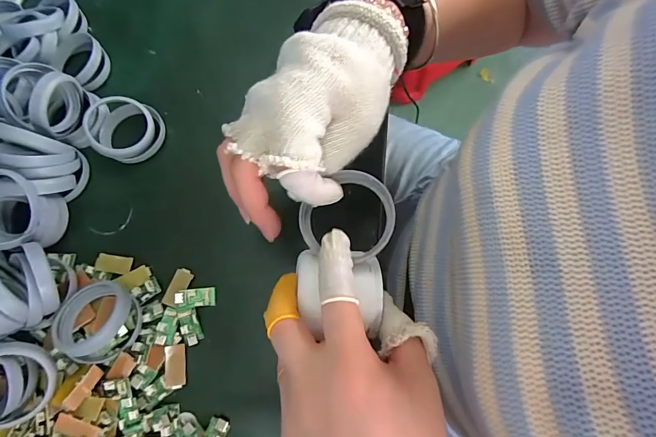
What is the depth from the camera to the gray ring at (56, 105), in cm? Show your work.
Edge pixels: (56, 71), (56, 138)
Actual size parallel to the image plane ~ 6.1 cm
Size in the image = 138 - 71 = 67 px
Focal length ~ 370 px
Depth = focal length * actual size / size in the image = 370 * 6.1 / 67 = 33.7 cm
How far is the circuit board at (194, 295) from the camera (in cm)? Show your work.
Edge pixels: (174, 299), (215, 296)
Actual size parallel to the image plane ~ 3.5 cm
Size in the image = sqrt((215 - 174)**2 + (299 - 296)**2) = 41 px
Depth = focal length * actual size / size in the image = 370 * 3.5 / 41 = 31.6 cm
